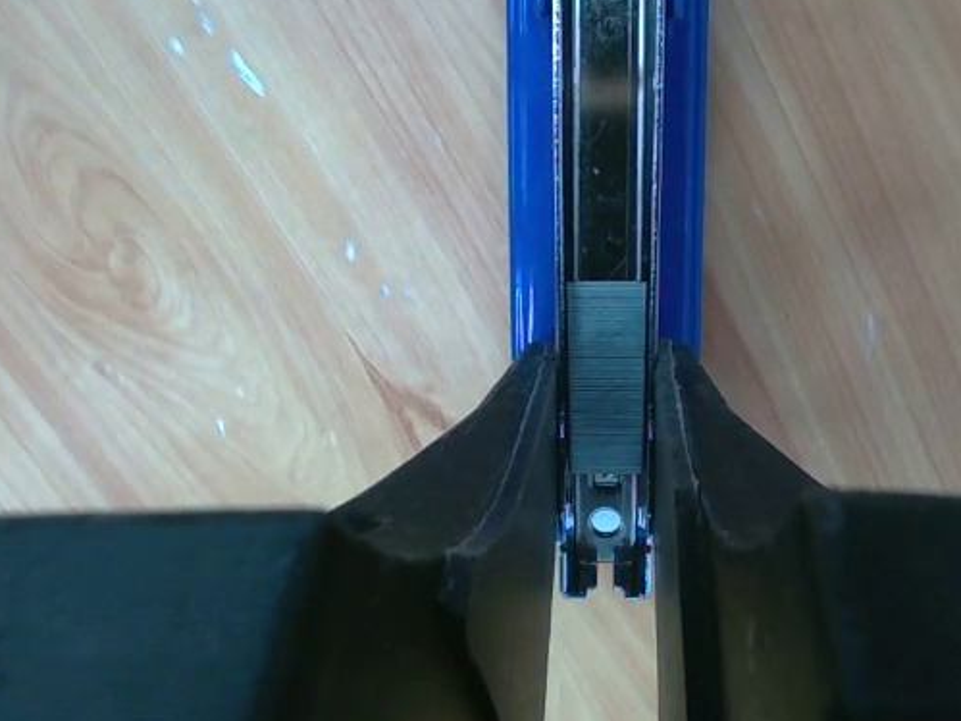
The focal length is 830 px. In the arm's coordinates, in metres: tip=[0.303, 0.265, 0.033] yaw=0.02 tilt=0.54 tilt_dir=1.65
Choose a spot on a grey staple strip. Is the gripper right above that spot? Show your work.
Grey staple strip: at (601, 301)
Where the gripper would land: (576, 322)
Offset right in the image: about 0.007 m
Offset up in the image: about 0.017 m
Image right, in the arm's axes = (cos(yaw), sin(yaw)) = (cos(0.02), sin(0.02)) = (1.000, 0.020)
Image up, in the arm's axes = (-sin(yaw), cos(yaw)) = (-0.020, 1.000)
Move = offset right * image right + offset up * image up = 0.007 * (1.000, 0.020) + 0.017 * (-0.020, 1.000) = (0.007, 0.017) m
New position = tip + move = (0.303, 0.265) + (0.007, 0.017) = (0.310, 0.282) m
Length of the move = sqrt(0.007^2 + 0.017^2) = 0.018 m
Lined up (within 0.02 m)? 0.018 < 0.02, so yes
